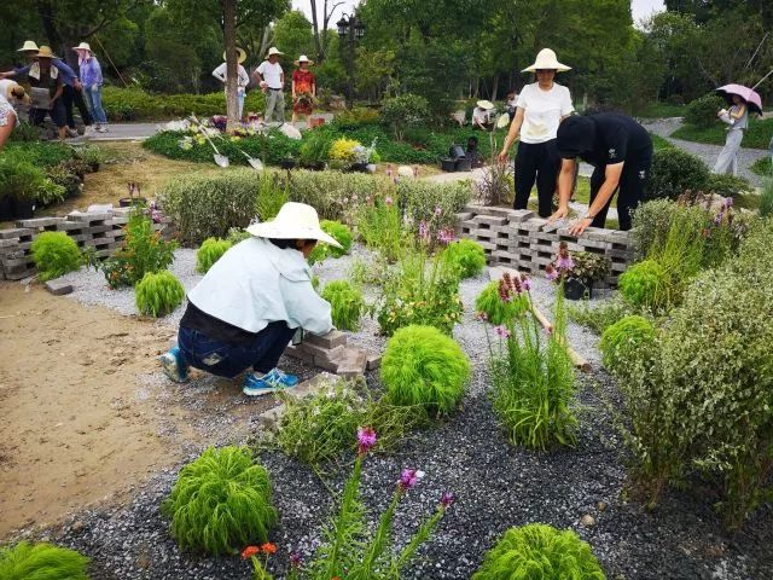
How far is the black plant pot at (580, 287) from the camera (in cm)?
505.9
